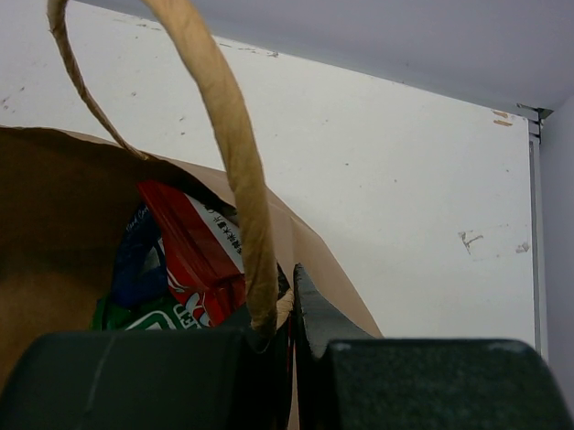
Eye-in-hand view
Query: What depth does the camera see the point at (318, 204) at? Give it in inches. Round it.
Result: 20 inches
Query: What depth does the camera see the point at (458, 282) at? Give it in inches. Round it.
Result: 18 inches
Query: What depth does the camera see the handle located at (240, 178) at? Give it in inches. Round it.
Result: 2 inches
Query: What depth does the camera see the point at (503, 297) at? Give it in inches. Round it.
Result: 18 inches
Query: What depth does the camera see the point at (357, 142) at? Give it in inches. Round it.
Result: 22 inches
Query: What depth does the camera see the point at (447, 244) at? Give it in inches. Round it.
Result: 19 inches
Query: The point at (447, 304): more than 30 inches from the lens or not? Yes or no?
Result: no
